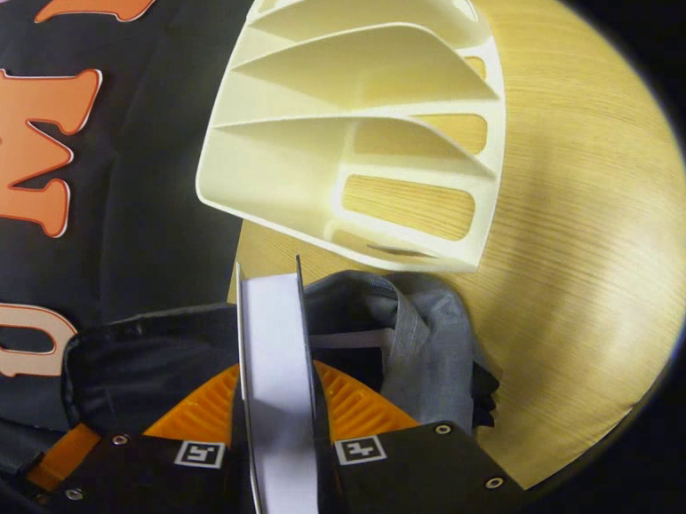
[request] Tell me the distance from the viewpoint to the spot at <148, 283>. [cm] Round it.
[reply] 56 cm
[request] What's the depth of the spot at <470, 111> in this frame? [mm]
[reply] 232 mm
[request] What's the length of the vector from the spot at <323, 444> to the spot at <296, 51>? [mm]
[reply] 308 mm
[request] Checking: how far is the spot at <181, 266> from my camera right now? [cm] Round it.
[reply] 60 cm
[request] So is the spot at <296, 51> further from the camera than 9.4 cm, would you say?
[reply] yes
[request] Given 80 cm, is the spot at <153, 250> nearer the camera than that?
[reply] yes
